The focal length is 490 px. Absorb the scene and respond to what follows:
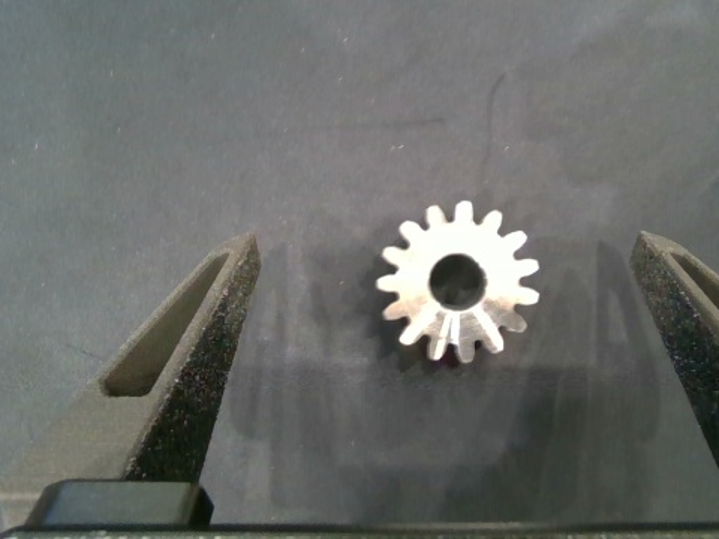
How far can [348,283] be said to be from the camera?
15.8cm

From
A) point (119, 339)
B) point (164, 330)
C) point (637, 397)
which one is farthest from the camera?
point (119, 339)

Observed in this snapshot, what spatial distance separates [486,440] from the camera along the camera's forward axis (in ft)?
0.495

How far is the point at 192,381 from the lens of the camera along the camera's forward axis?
9.0cm

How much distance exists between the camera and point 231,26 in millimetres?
163

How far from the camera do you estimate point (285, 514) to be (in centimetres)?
16.0

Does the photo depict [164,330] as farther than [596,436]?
No

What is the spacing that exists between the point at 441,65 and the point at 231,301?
0.329 feet

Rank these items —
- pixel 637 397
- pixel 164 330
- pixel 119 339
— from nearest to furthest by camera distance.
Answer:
pixel 164 330, pixel 637 397, pixel 119 339

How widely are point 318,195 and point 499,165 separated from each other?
5.9 centimetres

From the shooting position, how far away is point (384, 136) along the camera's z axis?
0.156 m

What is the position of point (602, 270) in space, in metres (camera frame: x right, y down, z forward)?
(0.076, 0.000, 0.146)

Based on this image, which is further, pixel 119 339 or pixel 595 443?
pixel 119 339

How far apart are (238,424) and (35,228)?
9.6cm

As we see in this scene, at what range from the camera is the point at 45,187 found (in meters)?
0.173

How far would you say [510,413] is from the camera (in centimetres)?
15.0

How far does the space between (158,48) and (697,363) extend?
0.180 metres

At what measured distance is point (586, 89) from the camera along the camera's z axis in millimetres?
146

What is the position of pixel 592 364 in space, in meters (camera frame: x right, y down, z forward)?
(0.073, 0.030, 0.146)

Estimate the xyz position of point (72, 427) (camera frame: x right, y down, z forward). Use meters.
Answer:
(-0.042, 0.023, 0.075)

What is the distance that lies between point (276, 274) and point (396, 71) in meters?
0.076

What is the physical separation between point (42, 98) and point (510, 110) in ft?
0.512
